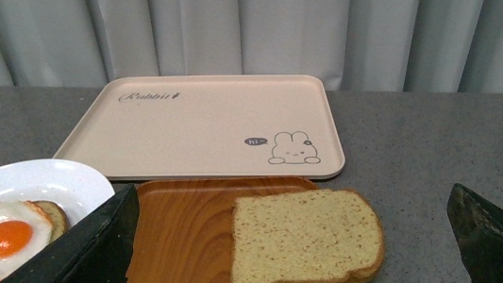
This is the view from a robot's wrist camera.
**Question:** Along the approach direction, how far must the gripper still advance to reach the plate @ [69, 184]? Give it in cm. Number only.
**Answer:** 25.3

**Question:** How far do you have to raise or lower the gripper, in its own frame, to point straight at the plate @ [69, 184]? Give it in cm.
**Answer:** down by 22.2

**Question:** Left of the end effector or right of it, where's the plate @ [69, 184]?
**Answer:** left

